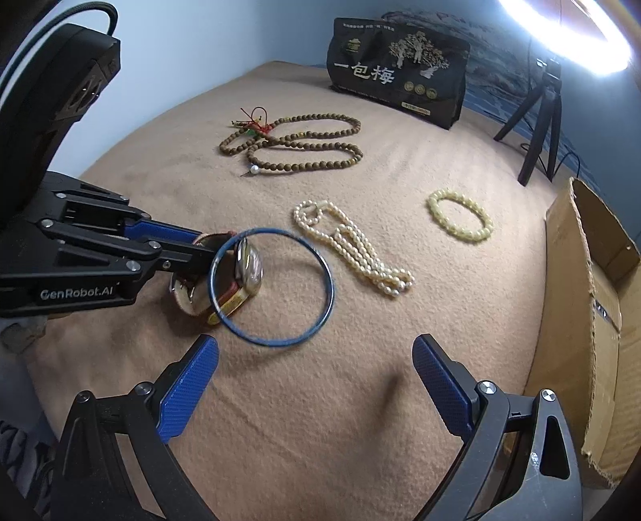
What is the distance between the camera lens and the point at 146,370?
11.3 centimetres

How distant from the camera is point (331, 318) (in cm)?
13.2

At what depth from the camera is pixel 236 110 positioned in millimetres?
304

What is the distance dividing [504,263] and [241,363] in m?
0.193

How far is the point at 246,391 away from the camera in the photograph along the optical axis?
0.110 meters

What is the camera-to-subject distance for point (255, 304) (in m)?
0.137

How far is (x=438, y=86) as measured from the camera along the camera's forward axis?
0.246 m

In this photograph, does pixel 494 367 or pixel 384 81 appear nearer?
pixel 494 367

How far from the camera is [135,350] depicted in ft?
0.394

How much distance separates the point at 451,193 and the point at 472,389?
17.7 centimetres

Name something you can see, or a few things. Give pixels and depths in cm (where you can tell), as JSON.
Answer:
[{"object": "blue bangle", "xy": [273, 287]}, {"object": "cardboard box", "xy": [593, 281]}, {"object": "pale yellow bead bracelet", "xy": [461, 217]}, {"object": "pearl strand", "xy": [353, 249]}, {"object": "black printed bag", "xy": [397, 72], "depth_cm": 27.4}]

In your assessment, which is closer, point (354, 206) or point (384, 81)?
point (354, 206)

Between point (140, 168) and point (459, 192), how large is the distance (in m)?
0.359

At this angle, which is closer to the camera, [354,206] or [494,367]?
[494,367]

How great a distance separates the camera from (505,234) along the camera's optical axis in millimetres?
166

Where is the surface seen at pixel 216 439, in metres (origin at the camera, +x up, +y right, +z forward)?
(-0.088, -0.050, 0.095)

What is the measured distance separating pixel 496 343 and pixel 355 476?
0.112 metres

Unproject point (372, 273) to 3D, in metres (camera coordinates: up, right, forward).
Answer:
(-0.004, 0.033, 0.141)
